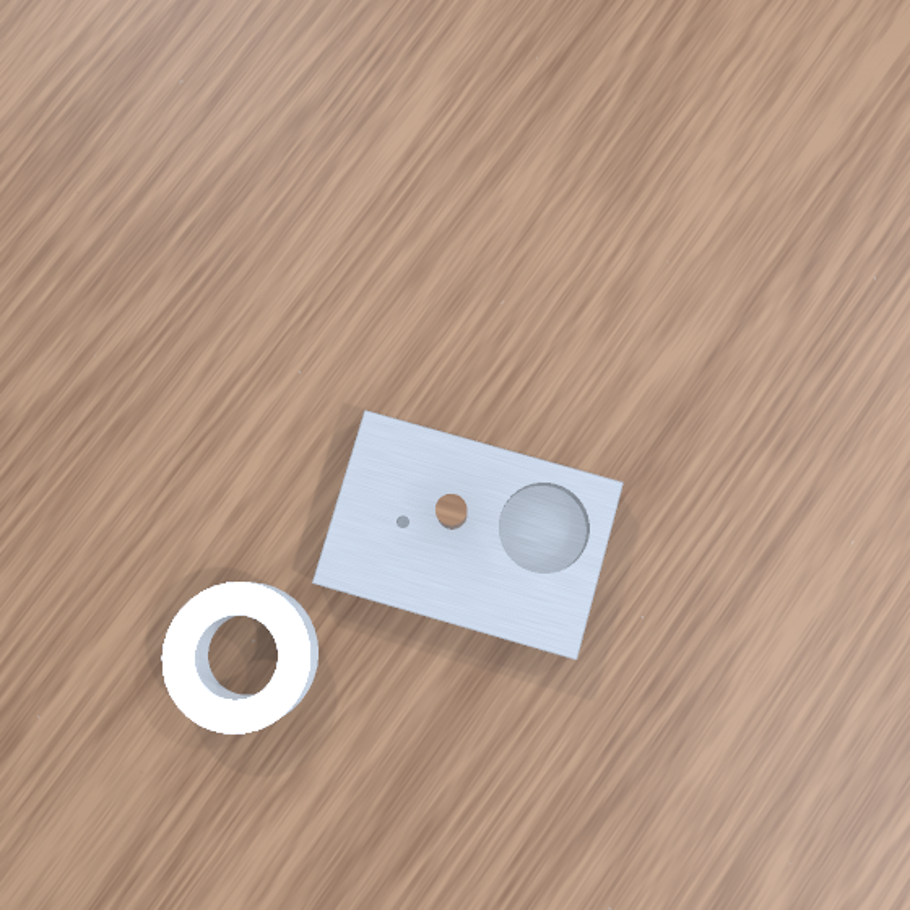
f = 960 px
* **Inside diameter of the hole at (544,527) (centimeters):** 4cm
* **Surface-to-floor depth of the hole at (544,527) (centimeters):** 1cm
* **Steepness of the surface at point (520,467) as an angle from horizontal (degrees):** 0°
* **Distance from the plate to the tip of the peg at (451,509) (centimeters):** 2cm
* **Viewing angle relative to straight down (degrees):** 8°
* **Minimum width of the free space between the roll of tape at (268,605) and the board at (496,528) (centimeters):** 1cm
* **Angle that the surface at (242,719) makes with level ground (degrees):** 0°
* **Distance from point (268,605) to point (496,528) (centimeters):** 9cm
